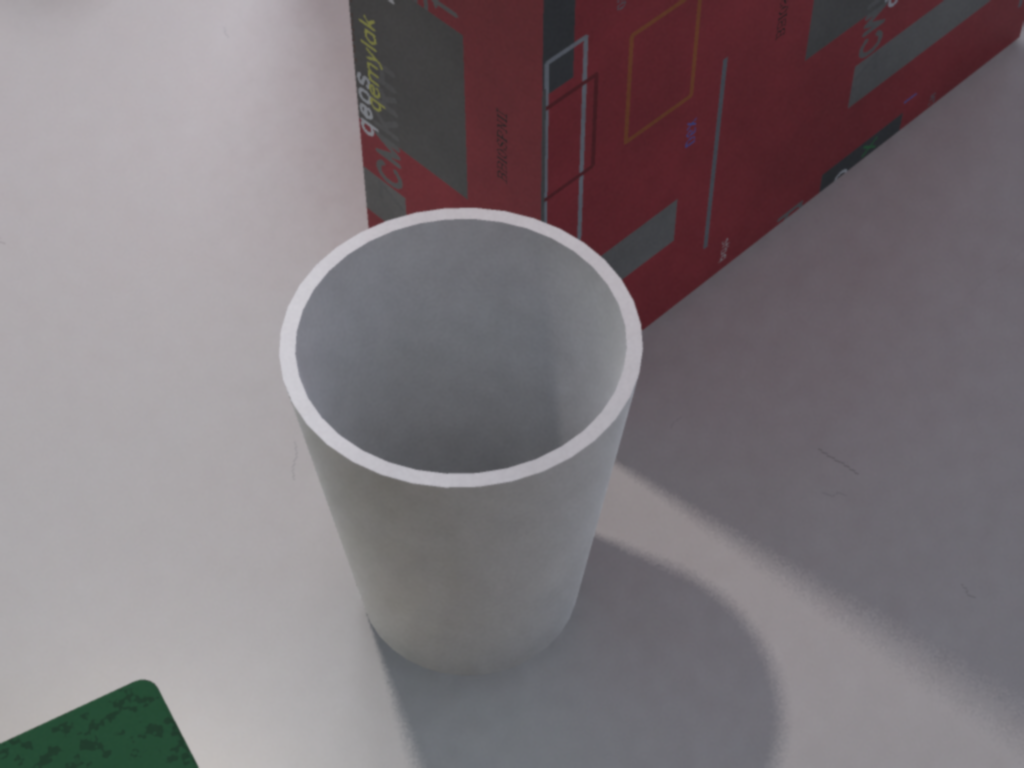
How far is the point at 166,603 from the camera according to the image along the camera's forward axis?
442 millimetres

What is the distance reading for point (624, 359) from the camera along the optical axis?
0.38m

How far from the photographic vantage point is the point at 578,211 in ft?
1.42

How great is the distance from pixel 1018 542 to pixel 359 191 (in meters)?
0.19

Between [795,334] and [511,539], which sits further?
[795,334]

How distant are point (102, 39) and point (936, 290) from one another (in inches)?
9.39

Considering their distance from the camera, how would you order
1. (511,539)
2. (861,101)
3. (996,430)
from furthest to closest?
(861,101) > (996,430) > (511,539)

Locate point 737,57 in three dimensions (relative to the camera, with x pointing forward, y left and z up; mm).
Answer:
(443, -50, 72)

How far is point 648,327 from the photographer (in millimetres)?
491

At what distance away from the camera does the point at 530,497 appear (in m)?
0.37

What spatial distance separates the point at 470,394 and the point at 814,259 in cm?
11.6

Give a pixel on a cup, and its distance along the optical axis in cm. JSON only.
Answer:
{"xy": [459, 393], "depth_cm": 43.3}

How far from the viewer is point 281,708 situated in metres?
0.42

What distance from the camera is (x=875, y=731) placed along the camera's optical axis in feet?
1.38

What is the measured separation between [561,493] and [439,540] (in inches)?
0.98

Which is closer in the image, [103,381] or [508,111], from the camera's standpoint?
[508,111]

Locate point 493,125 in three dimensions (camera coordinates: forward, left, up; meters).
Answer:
(0.415, 0.004, 0.054)

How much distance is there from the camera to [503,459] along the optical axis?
445 mm
